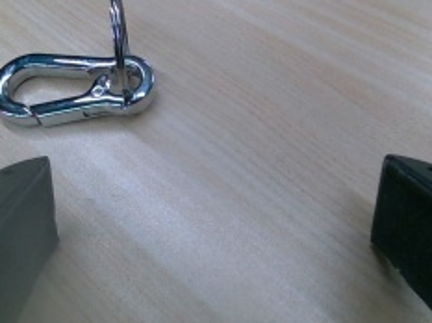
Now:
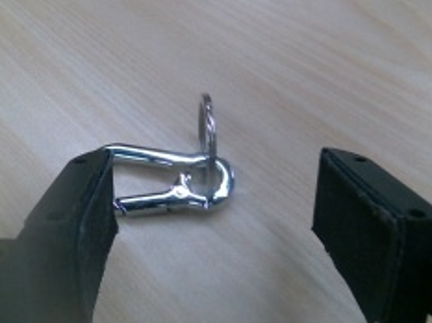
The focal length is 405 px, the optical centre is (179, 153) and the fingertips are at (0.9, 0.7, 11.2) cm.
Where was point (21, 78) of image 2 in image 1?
out of view
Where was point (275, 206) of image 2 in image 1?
[202, 109]
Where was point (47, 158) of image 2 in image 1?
out of view
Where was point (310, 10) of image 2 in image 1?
out of view
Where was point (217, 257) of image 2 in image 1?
[137, 158]
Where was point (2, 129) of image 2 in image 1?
out of view
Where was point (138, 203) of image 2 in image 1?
[53, 109]
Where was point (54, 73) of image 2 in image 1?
out of view
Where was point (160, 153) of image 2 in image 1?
[77, 60]
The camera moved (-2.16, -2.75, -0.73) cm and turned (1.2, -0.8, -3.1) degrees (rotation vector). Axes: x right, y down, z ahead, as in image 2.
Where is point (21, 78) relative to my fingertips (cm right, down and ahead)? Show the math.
Same point in image 1: out of view, so can't triangulate
Estimated depth ~ 15.6 cm
Right of the camera = (x - centre x) * depth / focal length = (21 - 179) * 15.6 / 405 = -6.1 cm
Down from the camera = (y - centre y) * depth / focal length = (78 - 153) * 15.6 / 405 = -2.9 cm
From the fingertips = (right, down, depth) - fingertips = (-6.1, -2.9, 15.6) - (0.9, 0.7, 11.2) = (-7.0, -3.6, 4.4) cm
Between the fingers? no
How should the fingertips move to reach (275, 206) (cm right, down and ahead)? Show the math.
Same point in image 1: (202, 109)
Lens distortion: small
Without the rotation = (202, 109) rotated by (-1.2, 0.8, 3.1) degrees = (210, 119)
Shift in y = 119 - 206 = -87 px
Pixels from centre = 119 - 153 = -34 px
Depth = (focal length * move down - pixels from centre * move ahead) / shift = (405 * (-2.75) - (-34) * (-0.73)) / (-87) = (-1113.75 - 24.82) / (-87) = -1138.57 / (-87) = 13.1 cm
Right of the camera = (x - centre x) * depth / focal length = (275 - 179) * 13.1 / 405 = 3.1 cm
Down from the camera = (y - centre y) * depth / focal length = (206 - 153) * 13.1 / 405 = 1.7 cm
From the fingertips = (right, down, depth) - fingertips = (3.1, 1.7, 13.1) - (0.9, 0.7, 11.2) = (2.2, 1.0, 1.9) cm
Between the fingers? maybe
